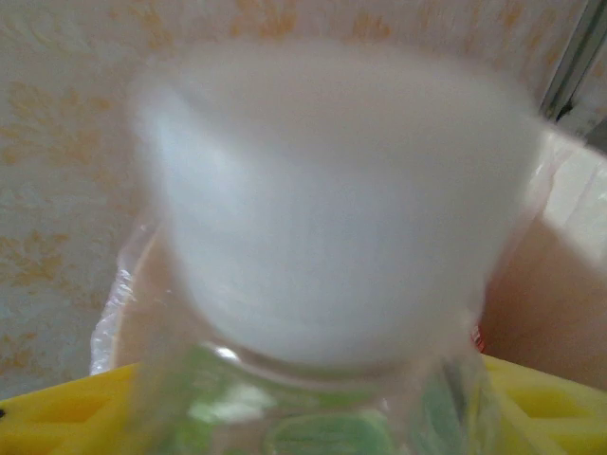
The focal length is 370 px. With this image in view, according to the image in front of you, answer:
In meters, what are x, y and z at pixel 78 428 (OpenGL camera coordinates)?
(-0.036, -0.033, -0.060)

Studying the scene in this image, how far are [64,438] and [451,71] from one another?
437mm

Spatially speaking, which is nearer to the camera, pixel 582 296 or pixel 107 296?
pixel 582 296

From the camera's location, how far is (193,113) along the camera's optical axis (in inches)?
9.08

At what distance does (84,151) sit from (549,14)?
0.526m

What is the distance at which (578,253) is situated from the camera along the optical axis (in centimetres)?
20.5

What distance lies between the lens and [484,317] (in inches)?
12.06

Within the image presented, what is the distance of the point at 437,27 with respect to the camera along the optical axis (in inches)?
13.14

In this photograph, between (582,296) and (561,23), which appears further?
(561,23)

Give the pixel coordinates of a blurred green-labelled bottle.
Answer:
(332, 209)

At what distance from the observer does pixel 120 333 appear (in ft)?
0.584

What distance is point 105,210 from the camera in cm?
24.7

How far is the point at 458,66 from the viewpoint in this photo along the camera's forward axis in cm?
39.6

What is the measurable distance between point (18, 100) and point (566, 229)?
0.968 feet

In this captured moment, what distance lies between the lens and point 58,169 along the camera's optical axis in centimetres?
21.1

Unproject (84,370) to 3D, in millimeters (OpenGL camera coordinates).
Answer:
(-193, -128, -333)

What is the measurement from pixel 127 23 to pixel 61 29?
30 mm
